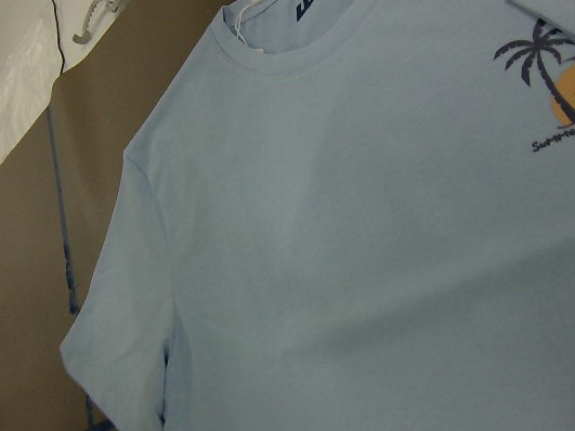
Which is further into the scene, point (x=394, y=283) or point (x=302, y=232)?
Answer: point (x=302, y=232)
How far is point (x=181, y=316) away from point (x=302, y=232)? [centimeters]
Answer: around 13.9 cm
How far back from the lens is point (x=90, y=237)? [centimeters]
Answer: around 52.5 cm
